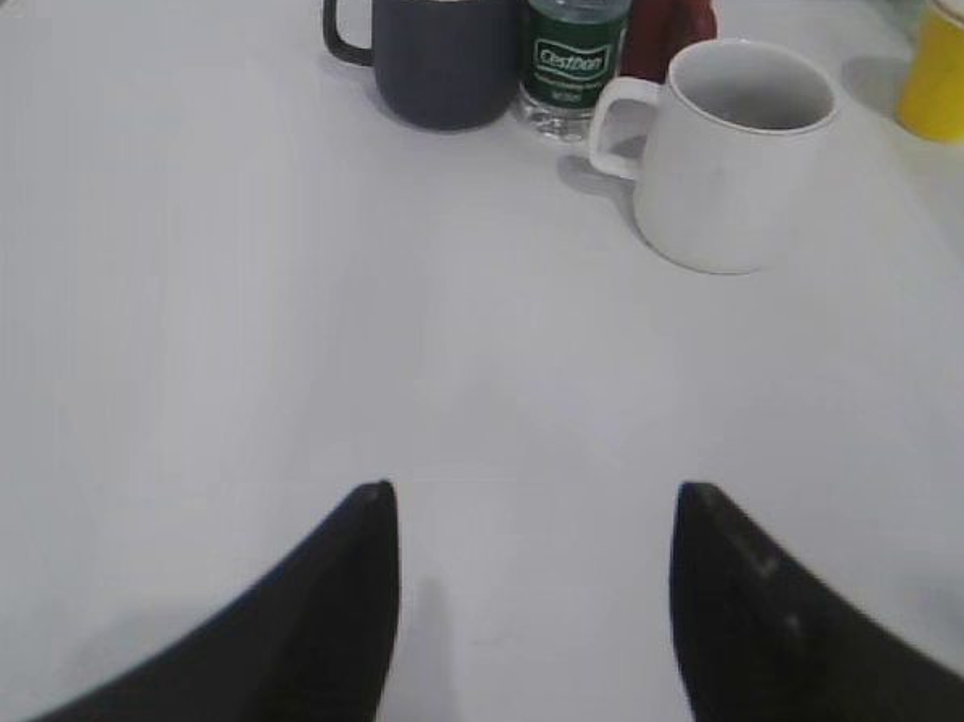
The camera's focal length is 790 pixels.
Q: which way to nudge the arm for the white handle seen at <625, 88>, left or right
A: Should be right.
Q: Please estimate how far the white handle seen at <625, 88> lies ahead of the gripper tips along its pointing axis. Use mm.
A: About 311 mm along the axis.
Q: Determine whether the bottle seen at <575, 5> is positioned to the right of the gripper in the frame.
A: yes
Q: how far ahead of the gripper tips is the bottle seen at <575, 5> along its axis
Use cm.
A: 35.3 cm forward.
